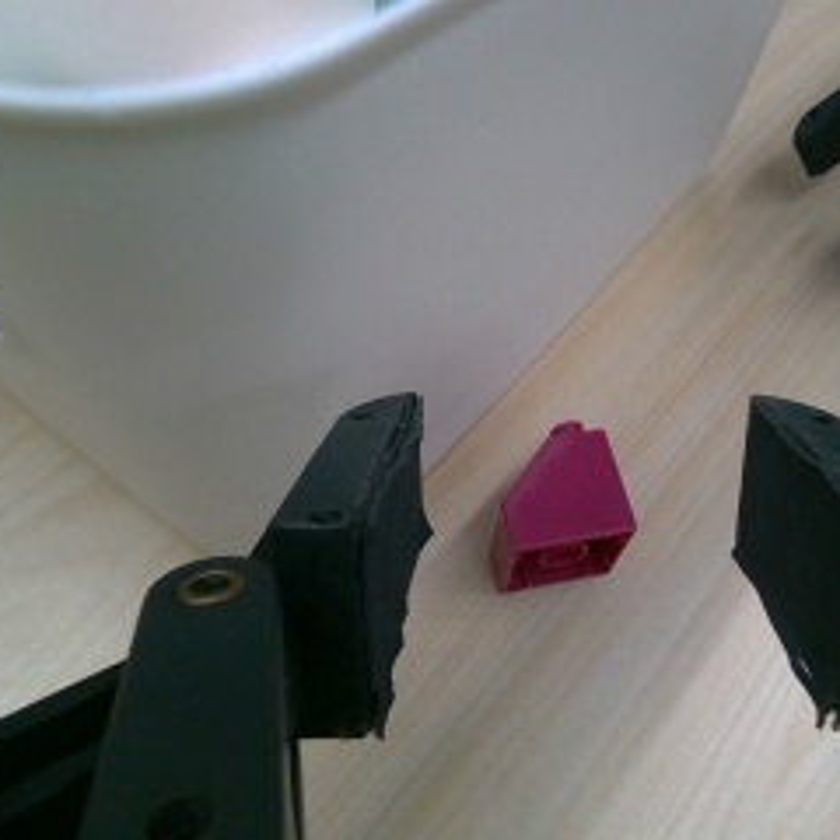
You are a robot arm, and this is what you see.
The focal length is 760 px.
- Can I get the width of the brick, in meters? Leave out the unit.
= 0.031
